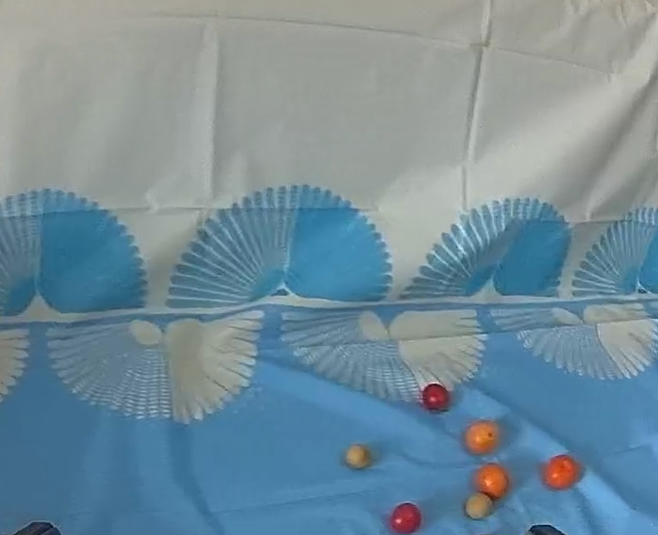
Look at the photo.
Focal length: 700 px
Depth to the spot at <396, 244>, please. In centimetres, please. 81.5
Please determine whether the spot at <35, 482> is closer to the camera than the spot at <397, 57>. Yes.
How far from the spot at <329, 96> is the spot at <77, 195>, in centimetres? 29.5
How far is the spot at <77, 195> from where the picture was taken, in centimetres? 71.8
